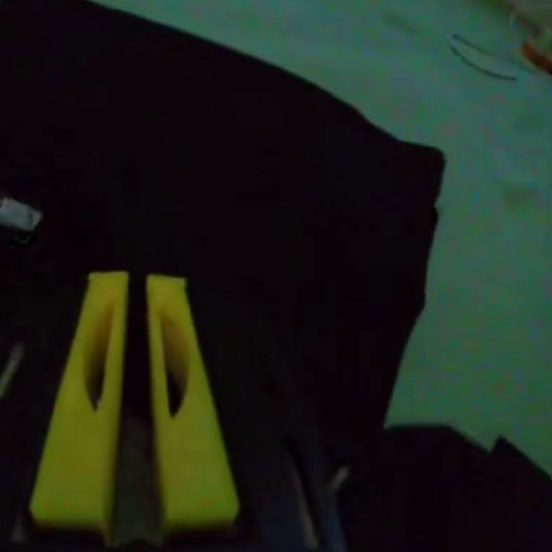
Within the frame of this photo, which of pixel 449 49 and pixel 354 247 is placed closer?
pixel 354 247

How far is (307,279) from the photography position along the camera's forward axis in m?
0.370

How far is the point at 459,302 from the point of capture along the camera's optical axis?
0.430 metres

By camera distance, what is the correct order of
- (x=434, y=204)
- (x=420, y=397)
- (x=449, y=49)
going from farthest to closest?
1. (x=449, y=49)
2. (x=434, y=204)
3. (x=420, y=397)

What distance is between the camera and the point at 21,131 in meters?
0.337

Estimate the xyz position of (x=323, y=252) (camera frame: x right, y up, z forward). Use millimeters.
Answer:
(46, 22, 386)

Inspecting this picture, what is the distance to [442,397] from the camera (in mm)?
373

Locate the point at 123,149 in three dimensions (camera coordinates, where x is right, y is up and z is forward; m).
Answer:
(-0.149, 0.130, 0.367)

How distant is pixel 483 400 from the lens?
389 millimetres

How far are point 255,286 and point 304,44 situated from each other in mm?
426

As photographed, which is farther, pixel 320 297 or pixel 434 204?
pixel 434 204

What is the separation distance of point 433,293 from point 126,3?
1.892ft

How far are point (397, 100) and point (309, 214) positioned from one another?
0.304 meters

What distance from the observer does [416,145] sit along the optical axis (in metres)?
0.510

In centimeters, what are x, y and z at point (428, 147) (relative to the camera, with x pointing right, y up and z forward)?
(21.4, 17.0, 52.2)

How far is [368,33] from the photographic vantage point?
65.8 cm

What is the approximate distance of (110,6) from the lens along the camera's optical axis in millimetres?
481

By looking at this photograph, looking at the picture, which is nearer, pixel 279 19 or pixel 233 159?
pixel 233 159

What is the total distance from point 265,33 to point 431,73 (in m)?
0.315

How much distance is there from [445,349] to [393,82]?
1.374 feet

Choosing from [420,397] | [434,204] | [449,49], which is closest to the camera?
[420,397]

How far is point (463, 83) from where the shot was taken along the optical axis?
69.2cm

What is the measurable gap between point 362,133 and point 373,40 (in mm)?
304
